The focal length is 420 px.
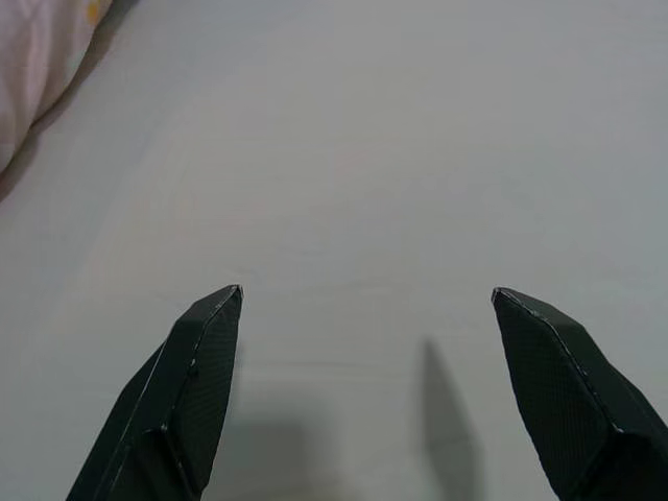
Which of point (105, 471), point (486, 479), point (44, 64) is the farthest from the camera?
point (44, 64)

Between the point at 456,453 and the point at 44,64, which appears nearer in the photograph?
the point at 456,453

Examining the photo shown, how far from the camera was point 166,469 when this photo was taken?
2.68 inches

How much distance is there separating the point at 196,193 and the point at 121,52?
227mm

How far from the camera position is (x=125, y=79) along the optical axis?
362 mm

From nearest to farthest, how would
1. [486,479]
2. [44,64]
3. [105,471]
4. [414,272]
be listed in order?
[105,471] → [486,479] → [414,272] → [44,64]

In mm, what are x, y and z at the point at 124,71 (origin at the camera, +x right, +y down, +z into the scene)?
(-183, -152, 371)

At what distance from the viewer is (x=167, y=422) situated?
65mm

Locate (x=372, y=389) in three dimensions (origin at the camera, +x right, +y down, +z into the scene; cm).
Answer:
(1.4, 5.5, 16.0)

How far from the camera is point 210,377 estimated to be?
0.271 feet

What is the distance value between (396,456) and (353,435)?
1.6cm

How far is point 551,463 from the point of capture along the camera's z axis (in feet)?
0.26

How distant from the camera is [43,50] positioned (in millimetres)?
285

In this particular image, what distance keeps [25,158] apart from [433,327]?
0.31 meters

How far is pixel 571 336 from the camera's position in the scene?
7.9cm

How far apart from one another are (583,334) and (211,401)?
7.2 centimetres

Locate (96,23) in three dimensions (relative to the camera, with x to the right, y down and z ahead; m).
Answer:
(-0.184, -0.172, 0.330)

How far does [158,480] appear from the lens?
0.07 m

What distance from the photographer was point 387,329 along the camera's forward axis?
17.3 cm

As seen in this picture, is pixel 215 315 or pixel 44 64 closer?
pixel 215 315

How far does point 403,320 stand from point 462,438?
4.9 cm

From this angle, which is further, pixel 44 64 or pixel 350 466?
pixel 44 64
